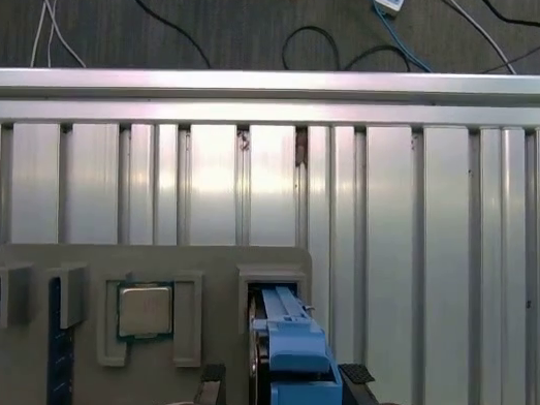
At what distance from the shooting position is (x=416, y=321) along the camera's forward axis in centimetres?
28.1

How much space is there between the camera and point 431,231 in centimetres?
28.5

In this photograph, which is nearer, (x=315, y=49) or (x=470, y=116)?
(x=470, y=116)

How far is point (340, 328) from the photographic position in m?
0.28

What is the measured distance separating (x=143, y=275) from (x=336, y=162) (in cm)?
14.9

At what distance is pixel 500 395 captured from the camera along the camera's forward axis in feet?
0.91

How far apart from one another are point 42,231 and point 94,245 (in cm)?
4.0

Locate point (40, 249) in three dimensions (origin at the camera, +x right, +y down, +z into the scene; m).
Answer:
(-0.150, 0.031, 0.261)

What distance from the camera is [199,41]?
1.15m

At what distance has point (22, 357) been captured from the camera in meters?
0.25

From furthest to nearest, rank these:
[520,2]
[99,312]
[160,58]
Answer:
1. [520,2]
2. [160,58]
3. [99,312]

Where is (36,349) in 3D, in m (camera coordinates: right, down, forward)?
(-0.152, 0.096, 0.255)

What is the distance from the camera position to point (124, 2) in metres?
1.15

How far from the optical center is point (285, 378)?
12.2 centimetres

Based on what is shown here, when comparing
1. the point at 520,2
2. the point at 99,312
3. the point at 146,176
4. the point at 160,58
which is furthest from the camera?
the point at 520,2

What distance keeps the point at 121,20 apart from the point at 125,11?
1.02 inches

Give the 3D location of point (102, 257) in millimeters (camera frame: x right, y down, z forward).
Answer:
(-109, 36, 261)

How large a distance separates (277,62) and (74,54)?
56.1 centimetres

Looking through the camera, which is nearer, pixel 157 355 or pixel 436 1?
pixel 157 355

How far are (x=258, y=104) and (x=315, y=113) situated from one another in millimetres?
39

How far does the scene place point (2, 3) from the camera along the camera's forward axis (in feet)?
3.71

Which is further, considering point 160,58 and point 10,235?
point 160,58

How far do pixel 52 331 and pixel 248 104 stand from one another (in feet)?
0.62
